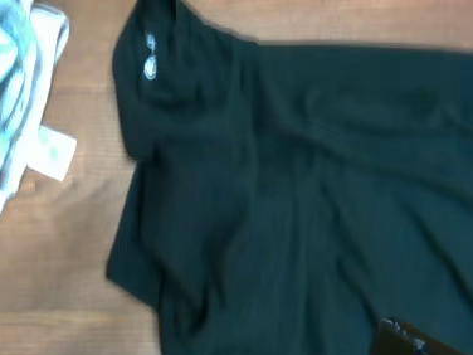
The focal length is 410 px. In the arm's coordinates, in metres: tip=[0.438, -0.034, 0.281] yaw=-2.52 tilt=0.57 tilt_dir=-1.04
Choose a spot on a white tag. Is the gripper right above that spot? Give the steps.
White tag: at (50, 154)
Where the gripper would land: (161, 261)
Gap right in the picture ≈ -0.105 m
Gap up in the picture ≈ 0.096 m
Picture right, in the arm's axes = (cos(yaw), sin(yaw)) = (cos(-2.52), sin(-2.52)) = (-0.813, -0.582)
Picture up, in the arm's axes = (-sin(yaw), cos(yaw)) = (0.582, -0.813)
Move = gap right * picture right + gap up * picture up = -0.105 * (-0.813, -0.582) + 0.096 * (0.582, -0.813) = (0.141, -0.017) m
Target = tip + move = (0.438, -0.034) + (0.141, -0.017) = (0.579, -0.051) m
Length of the move = sqrt(0.141^2 + (-0.017)^2) = 0.142 m
Lined up (within 0.02 m)? 0.142 >= 0.02, so no
